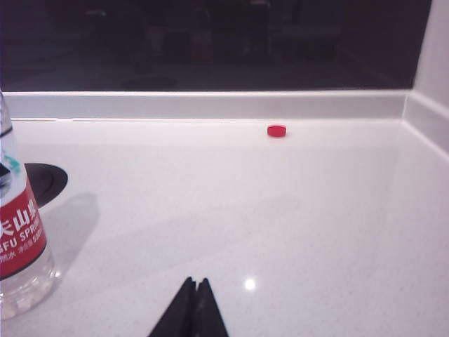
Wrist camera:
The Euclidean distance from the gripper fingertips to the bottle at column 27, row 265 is 182 mm.
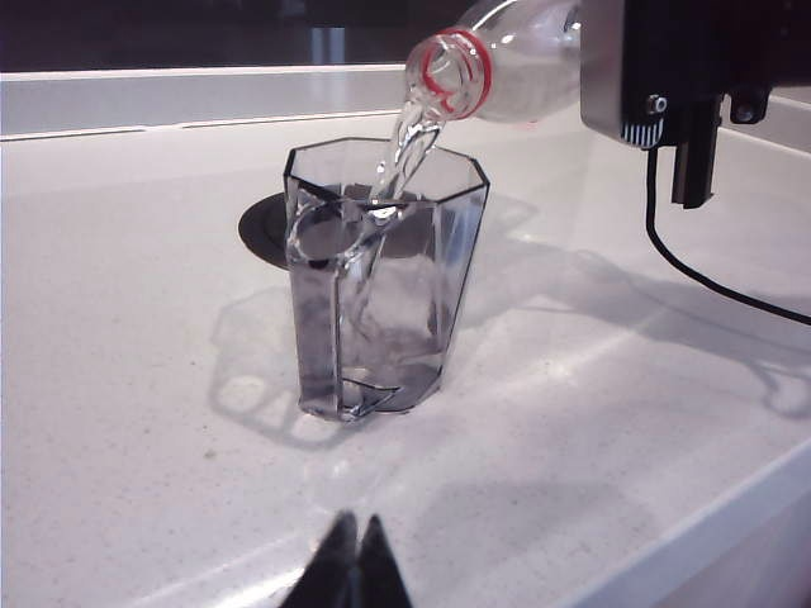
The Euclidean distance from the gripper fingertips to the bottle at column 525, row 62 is 201 mm.
